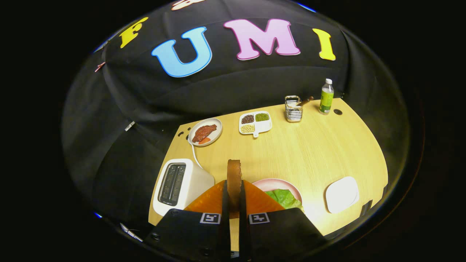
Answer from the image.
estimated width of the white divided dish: 6.4 inches
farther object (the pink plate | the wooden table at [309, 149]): The wooden table
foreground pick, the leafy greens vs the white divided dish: The leafy greens
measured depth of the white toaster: 9.7 inches
